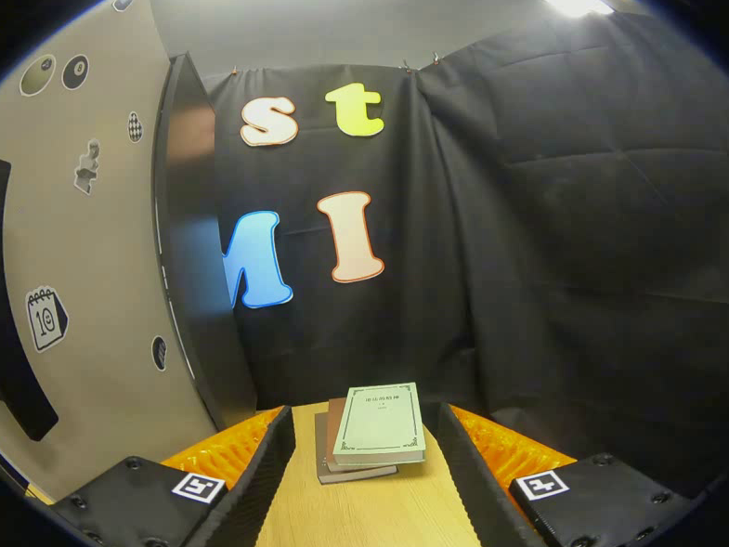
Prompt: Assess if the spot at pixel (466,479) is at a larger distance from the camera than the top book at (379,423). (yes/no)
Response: no

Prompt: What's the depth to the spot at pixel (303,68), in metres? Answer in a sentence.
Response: The spot at pixel (303,68) is at a depth of 0.852 metres.

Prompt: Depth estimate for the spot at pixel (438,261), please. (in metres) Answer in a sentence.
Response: The camera is separated from the spot at pixel (438,261) by 0.864 metres.

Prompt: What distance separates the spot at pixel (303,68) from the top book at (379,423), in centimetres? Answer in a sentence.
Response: Measured in 3D, the distance from the spot at pixel (303,68) to the top book at (379,423) is 128.9 centimetres.

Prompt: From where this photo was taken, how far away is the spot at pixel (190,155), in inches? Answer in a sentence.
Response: Seen from the camera, the spot at pixel (190,155) lies at a depth of 16.5 inches.

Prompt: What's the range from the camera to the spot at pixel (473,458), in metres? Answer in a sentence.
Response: The z-distance from the camera to the spot at pixel (473,458) is 0.084 metres.

